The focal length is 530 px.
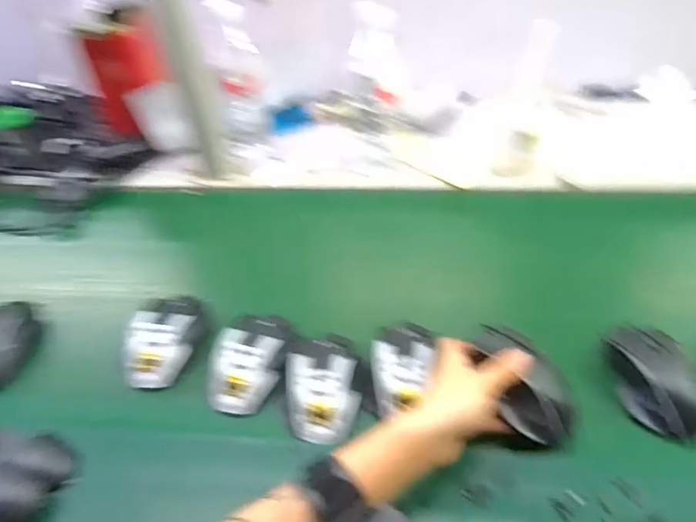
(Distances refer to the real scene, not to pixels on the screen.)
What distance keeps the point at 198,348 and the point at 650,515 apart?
443mm

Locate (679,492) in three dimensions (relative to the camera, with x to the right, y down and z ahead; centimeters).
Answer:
(26.4, 18.4, 42.1)

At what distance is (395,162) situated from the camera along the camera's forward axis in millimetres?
768

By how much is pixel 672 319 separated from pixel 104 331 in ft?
2.451

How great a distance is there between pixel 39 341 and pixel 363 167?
472 mm

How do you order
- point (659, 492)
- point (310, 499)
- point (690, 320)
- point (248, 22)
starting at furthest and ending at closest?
point (248, 22), point (690, 320), point (659, 492), point (310, 499)

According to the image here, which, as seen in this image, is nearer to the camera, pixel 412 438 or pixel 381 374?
pixel 412 438

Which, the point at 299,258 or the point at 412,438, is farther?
the point at 299,258

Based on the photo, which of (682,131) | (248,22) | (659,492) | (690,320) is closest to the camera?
(659,492)

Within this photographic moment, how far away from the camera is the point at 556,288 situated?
87.7cm

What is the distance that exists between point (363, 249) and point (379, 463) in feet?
2.110

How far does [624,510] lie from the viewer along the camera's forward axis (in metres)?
0.415

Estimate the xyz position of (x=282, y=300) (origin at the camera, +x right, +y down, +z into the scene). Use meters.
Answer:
(-0.124, 0.075, 0.997)

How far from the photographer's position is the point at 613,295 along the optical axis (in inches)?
31.99

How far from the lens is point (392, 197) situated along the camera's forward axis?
0.957 metres

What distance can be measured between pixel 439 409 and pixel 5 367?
457 mm

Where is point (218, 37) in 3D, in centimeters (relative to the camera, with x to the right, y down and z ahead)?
(-18.1, -31.3, 74.1)

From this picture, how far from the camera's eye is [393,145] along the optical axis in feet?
2.580

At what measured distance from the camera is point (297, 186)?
2.551ft

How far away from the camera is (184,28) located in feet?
2.175

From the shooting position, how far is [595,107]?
2.866ft

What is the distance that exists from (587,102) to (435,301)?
1.404ft

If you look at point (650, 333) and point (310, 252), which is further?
point (310, 252)
